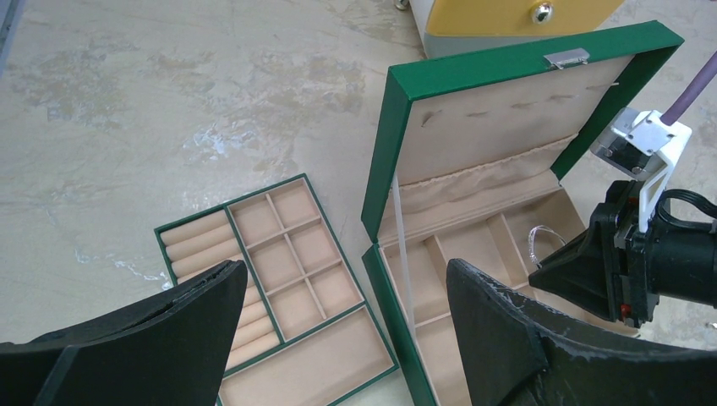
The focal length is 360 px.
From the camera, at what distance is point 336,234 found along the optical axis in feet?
1.285

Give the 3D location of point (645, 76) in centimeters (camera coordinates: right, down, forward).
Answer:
(22.6, -10.4, 28.8)

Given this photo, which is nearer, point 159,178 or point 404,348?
point 404,348

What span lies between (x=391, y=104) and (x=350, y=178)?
0.668ft

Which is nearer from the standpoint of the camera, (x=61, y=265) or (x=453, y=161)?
(x=453, y=161)

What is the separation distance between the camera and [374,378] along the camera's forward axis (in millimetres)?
340

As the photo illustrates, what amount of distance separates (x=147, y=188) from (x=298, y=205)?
15.4 cm

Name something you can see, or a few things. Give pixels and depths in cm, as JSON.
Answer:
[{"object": "box", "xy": [507, 118], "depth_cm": 28.5}, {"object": "removed green tray", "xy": [278, 254], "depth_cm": 37.1}]

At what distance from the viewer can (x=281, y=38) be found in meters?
0.464

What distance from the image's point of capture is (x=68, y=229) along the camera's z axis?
0.343 meters

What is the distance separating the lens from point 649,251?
0.247m

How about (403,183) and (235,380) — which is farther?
(235,380)

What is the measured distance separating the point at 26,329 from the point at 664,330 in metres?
0.663

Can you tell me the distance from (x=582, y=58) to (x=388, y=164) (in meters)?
0.138

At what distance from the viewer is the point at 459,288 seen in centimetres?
13.0

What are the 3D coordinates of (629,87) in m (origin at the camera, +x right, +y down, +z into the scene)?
(0.223, -0.100, 0.302)

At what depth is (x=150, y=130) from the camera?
39.0 cm

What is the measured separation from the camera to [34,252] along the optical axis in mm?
331
